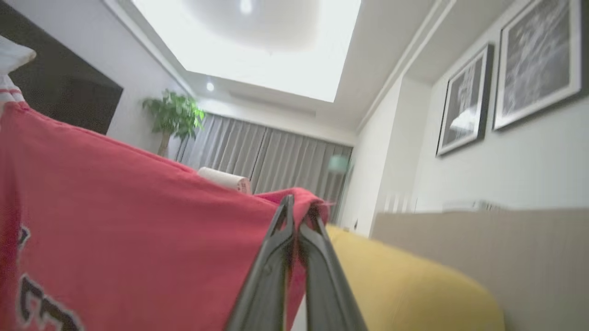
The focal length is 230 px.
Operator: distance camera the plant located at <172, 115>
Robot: I'd say 318.8 centimeters.
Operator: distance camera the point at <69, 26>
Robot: I'd say 191.4 centimeters.
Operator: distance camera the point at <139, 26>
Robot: I'd say 262.6 centimeters.
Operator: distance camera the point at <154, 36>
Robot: I'd say 277.3 centimeters.
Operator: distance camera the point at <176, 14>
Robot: I'd say 249.1 centimeters.
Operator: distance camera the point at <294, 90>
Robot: I'd say 320.0 centimeters.
